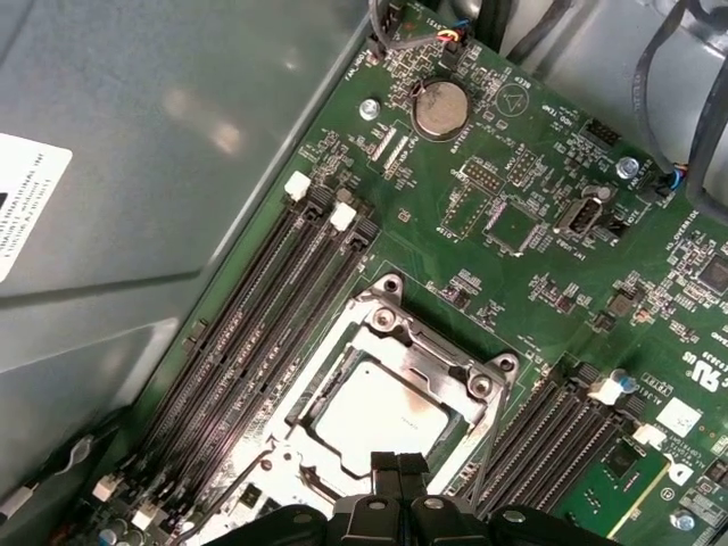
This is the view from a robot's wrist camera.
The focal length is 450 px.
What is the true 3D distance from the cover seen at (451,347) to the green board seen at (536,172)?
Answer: 75 mm
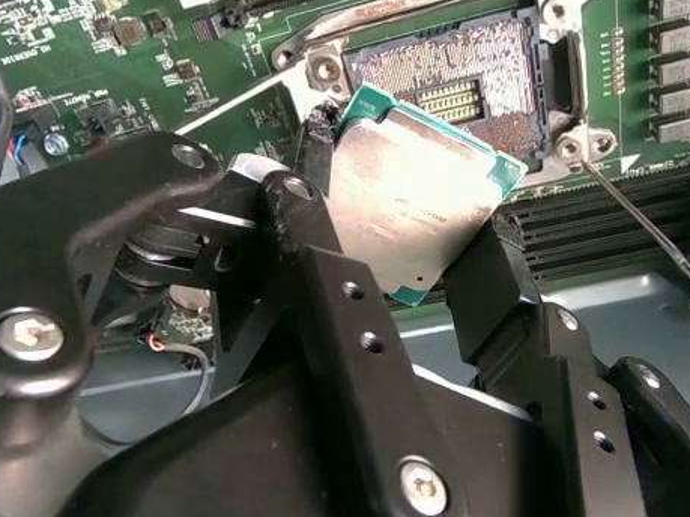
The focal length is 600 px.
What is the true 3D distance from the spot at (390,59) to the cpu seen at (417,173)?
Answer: 58 mm
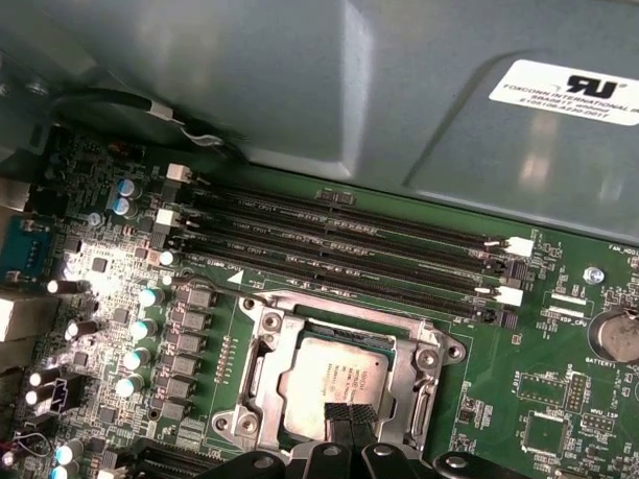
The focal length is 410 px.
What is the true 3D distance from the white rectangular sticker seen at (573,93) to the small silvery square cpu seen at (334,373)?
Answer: 136 mm
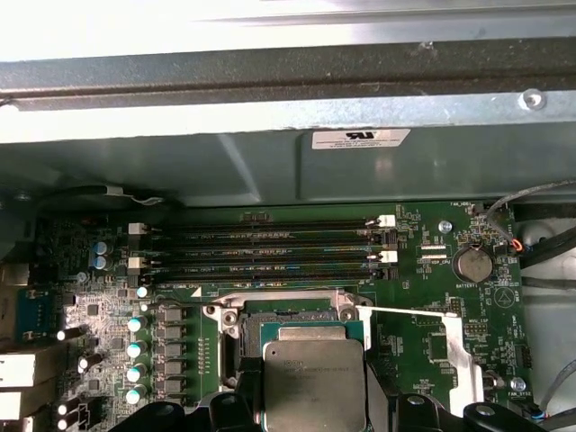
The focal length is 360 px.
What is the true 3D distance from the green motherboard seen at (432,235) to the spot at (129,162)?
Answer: 175 mm
